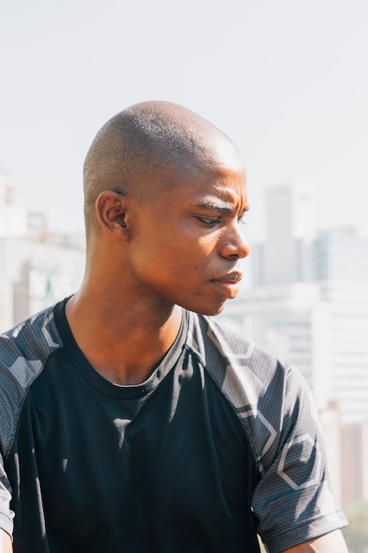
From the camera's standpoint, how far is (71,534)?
2168mm

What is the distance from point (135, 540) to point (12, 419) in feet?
1.32

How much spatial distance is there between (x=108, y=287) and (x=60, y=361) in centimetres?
22

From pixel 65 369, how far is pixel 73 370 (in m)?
0.02

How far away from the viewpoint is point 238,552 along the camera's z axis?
2262 mm

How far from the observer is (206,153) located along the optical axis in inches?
83.2

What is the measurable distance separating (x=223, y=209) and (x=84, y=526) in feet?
2.59

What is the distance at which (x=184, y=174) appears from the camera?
210 cm

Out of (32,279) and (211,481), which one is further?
(32,279)

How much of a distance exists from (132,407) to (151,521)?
0.88ft

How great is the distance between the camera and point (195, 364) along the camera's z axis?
2322 mm

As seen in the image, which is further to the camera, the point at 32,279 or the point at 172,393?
the point at 32,279

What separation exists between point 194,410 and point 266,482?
0.79 feet

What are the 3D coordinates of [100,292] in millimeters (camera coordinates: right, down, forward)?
(-200, 39, 2244)

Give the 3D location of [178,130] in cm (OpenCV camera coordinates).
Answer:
(-1, -33, 215)

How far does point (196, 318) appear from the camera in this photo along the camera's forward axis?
94.9 inches

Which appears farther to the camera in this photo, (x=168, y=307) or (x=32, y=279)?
(x=32, y=279)

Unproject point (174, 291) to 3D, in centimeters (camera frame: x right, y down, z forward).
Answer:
(-2, 3, 214)

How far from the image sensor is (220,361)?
233 centimetres

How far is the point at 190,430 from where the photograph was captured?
2262mm

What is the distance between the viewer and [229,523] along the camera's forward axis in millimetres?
2242
